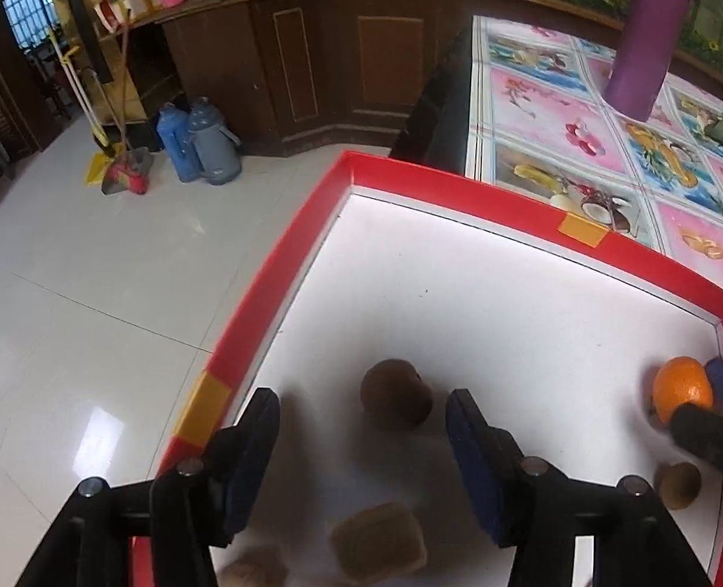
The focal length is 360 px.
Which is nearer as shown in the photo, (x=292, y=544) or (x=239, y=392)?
(x=292, y=544)

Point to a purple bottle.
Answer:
[651, 30]

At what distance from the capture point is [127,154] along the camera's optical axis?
143.2 centimetres

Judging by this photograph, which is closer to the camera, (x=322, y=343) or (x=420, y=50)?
(x=322, y=343)

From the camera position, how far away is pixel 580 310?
0.153 m

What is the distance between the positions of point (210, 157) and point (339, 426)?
141.5cm

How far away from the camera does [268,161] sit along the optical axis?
145.1 centimetres

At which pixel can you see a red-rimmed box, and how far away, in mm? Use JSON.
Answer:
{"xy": [483, 192], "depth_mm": 162}

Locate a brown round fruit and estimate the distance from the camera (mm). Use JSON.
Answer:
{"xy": [395, 395], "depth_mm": 115}

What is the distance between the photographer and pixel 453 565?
0.099 metres

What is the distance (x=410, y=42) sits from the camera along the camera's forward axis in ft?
3.343

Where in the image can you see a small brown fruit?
(677, 484)

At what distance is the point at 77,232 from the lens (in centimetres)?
135.1

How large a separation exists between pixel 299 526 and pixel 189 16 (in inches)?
57.25

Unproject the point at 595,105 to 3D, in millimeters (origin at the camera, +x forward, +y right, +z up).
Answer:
(291, 249, 203)

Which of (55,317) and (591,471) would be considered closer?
(591,471)

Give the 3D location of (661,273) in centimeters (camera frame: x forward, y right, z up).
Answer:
(14.7, 16.3, 1.2)

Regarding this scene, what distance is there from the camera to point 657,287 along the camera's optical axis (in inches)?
6.10

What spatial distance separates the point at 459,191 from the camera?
167 mm

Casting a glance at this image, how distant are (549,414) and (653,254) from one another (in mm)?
104

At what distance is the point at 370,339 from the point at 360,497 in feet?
0.205
